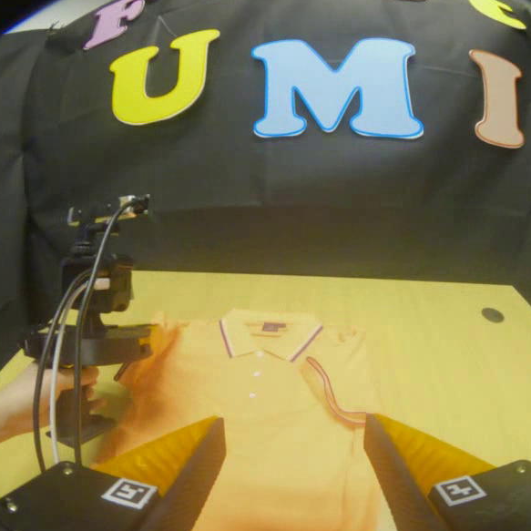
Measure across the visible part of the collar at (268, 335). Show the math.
Physical span ≈ 15.8 cm
Opposite edges: (221, 332), (313, 338)
Span in pixels = √((313 − 221)² + (338 − 332)²) = 92 px
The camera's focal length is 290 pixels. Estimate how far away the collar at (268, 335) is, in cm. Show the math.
Depth = focal length × physical span / span in pixels = 290 × 15.8 / 92 = 49.8 cm
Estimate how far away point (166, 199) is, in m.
0.616
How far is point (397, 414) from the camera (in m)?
0.345
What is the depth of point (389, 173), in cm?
54.3
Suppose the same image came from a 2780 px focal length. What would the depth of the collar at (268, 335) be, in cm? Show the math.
Depth = focal length × physical span / span in pixels = 2780 × 15.8 / 92 = 477.4 cm
